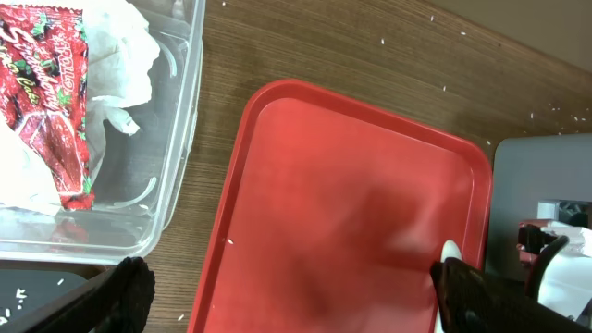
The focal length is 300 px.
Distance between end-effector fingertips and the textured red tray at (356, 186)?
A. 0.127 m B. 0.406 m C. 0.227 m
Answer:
C.
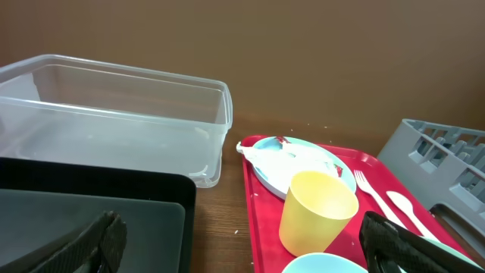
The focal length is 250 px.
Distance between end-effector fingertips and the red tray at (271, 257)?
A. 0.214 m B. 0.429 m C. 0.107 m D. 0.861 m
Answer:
A.
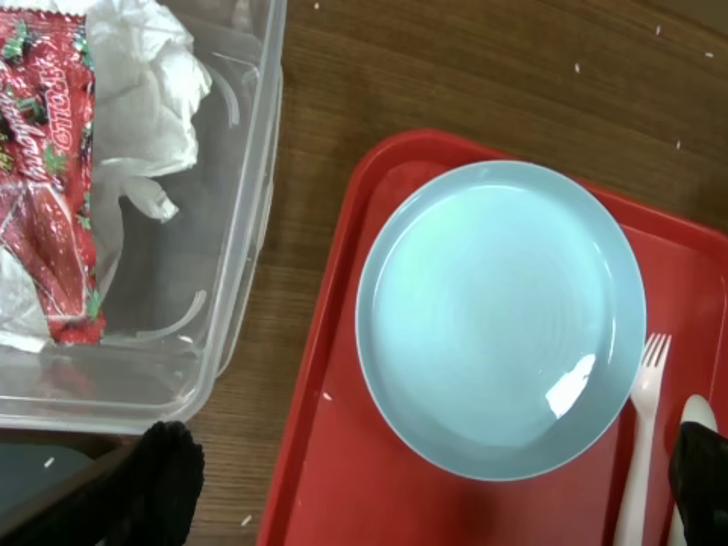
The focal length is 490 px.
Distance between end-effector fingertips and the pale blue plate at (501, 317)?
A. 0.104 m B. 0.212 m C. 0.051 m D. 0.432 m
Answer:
B.
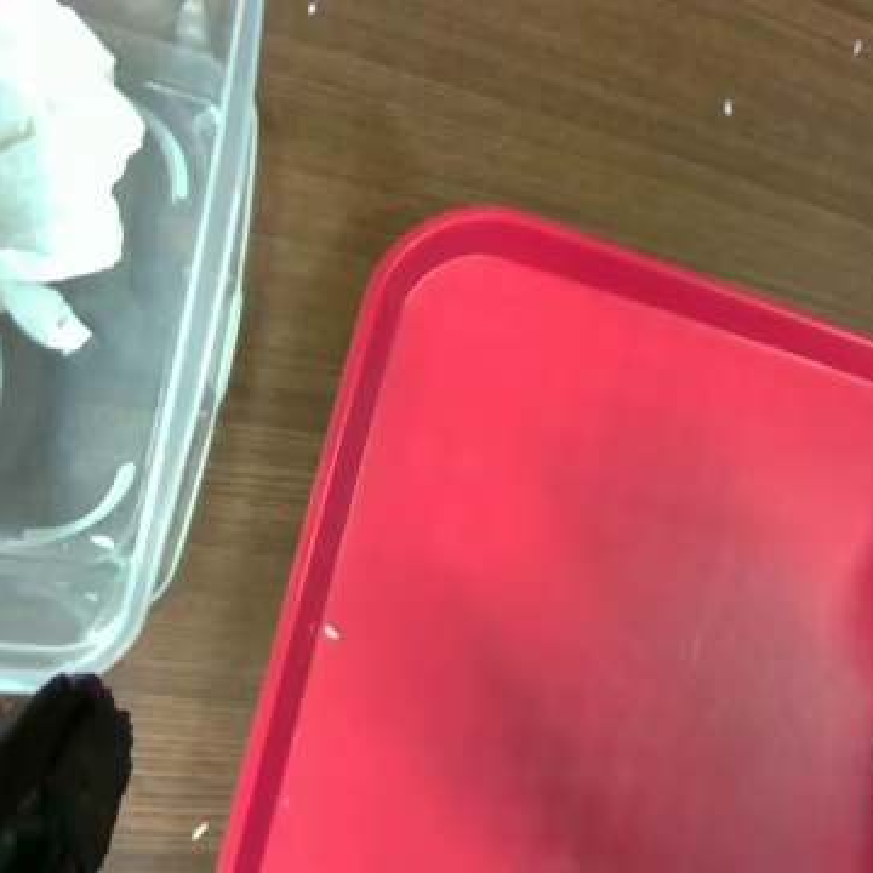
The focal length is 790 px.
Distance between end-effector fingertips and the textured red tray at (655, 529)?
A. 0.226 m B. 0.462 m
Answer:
A.
